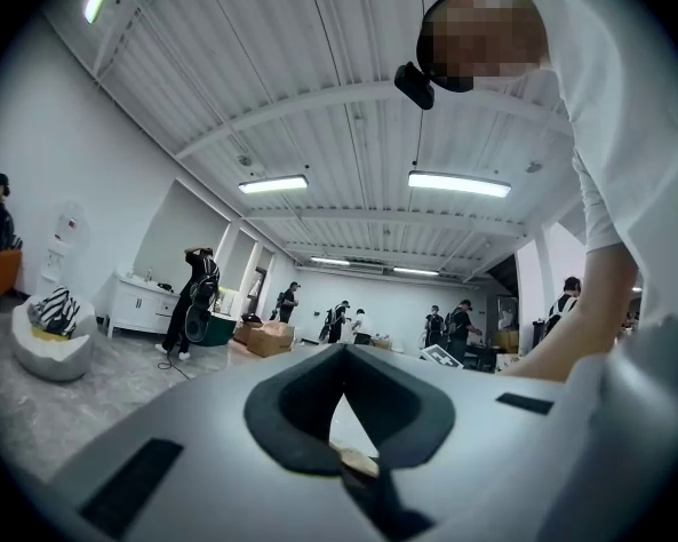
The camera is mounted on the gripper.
range the surface at <412, 279> to the surface at <484, 254> - 6.4 feet
range the surface at <233, 206> to the surface at <363, 231> - 9.0 feet
range the surface at <205, 130> to the surface at <328, 233> - 9.9 feet
the surface at <233, 206>-the surface at <205, 130> closer to camera - the surface at <205, 130>
the surface at <385, 272> camera distance - 15.5 feet
